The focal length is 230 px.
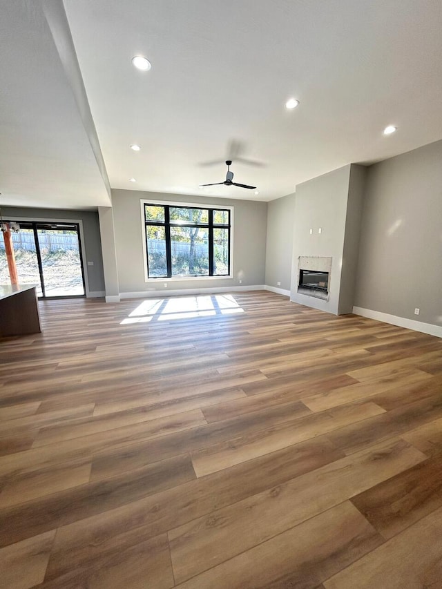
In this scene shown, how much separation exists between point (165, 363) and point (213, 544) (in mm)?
1821

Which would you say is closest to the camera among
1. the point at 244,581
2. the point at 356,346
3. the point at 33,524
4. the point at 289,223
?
the point at 244,581

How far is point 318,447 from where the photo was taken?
5.07 feet

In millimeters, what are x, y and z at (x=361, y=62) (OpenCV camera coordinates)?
(1241, -2049, 2016)

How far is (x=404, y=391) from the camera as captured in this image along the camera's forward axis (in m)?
2.16

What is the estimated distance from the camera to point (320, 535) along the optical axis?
1053 mm

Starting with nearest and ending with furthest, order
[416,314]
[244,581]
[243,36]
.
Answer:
[244,581], [243,36], [416,314]

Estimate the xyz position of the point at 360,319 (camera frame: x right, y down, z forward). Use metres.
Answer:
(2.77, 0.49, 4.52)

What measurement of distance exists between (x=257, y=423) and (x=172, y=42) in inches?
122

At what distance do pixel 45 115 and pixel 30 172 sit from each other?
188 centimetres

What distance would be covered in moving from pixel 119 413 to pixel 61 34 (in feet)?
8.94

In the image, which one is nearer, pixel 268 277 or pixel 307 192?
pixel 307 192

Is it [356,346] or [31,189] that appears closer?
[356,346]

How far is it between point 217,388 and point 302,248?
450cm

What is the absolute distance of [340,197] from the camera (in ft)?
15.0

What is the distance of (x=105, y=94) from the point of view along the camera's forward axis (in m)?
2.41

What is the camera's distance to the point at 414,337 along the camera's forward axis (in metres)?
3.57

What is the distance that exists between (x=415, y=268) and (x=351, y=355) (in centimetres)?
223

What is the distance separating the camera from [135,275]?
21.5ft

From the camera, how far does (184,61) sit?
79.1 inches

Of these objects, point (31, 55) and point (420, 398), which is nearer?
point (31, 55)

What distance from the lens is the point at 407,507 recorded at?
46.3 inches

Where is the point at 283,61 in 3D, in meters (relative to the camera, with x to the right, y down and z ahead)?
(0.55, -2.04, 2.00)
